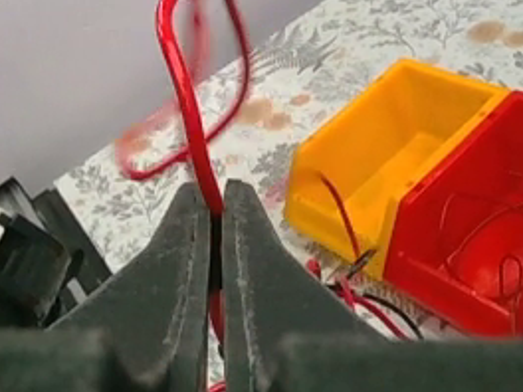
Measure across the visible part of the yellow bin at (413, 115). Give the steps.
Physical size ≈ 18.3 cm
Edge pixels: (318, 242), (438, 70)
Apparent size = √((438 - 318)² + (242 - 70)²) = 210 px
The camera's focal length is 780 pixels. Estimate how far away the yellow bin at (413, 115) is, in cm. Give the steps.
Depth = focal length · physical size / apparent size = 780 · 18.3 / 210 = 68.0 cm
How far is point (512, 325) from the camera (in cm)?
49.4
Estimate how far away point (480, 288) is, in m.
0.576
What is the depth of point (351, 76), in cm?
86.0
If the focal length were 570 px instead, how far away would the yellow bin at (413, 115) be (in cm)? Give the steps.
Depth = focal length · physical size / apparent size = 570 · 18.3 / 210 = 49.7 cm
